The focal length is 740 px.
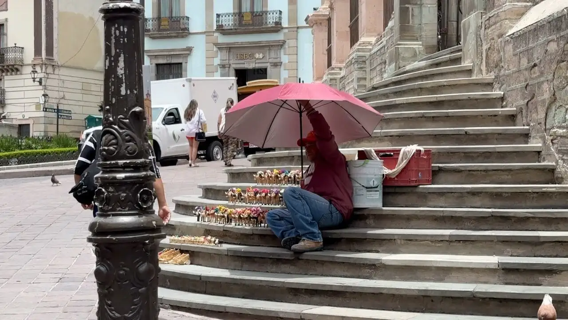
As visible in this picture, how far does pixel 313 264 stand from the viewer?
6.65 m

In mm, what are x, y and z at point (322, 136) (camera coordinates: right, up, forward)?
(363, 222, 6941)

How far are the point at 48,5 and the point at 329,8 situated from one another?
21357 mm

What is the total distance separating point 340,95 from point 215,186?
9.27ft

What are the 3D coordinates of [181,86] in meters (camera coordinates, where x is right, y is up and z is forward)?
(-3.38, 2.43, 24.41)

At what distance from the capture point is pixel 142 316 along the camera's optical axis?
413cm

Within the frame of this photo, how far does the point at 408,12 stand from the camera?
46.4 ft

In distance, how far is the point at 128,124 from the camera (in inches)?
167

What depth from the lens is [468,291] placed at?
19.0 feet

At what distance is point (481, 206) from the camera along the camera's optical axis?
23.2 feet

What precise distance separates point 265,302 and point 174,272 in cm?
123

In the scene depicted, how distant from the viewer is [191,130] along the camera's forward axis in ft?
60.8

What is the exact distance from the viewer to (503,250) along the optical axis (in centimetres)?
639

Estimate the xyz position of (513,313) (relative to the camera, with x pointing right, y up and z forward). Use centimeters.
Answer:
(177, -118, 572)

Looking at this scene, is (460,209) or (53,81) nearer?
(460,209)

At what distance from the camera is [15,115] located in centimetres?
4112

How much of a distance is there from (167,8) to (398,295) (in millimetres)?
39570

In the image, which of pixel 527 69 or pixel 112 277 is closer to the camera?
pixel 112 277

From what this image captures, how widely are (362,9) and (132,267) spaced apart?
14.6 meters

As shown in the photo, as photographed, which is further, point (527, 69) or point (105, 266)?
point (527, 69)

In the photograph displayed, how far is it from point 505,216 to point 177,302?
3.06m

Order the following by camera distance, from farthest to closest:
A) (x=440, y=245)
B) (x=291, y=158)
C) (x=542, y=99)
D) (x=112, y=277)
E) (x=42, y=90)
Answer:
1. (x=42, y=90)
2. (x=291, y=158)
3. (x=542, y=99)
4. (x=440, y=245)
5. (x=112, y=277)

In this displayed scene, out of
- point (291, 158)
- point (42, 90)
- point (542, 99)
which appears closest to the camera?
point (542, 99)
